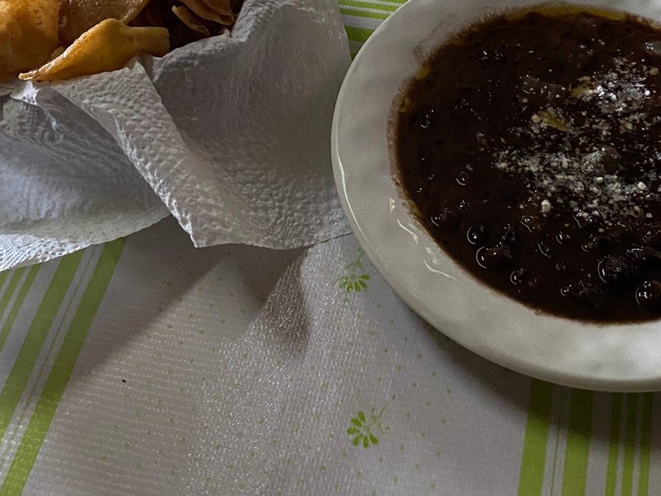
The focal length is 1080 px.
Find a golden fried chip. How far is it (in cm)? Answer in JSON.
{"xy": [103, 49], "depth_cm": 41.0}
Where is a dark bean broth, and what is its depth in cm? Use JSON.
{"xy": [586, 165], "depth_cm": 43.2}
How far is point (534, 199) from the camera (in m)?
0.42
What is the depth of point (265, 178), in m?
0.45
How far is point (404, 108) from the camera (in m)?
0.46
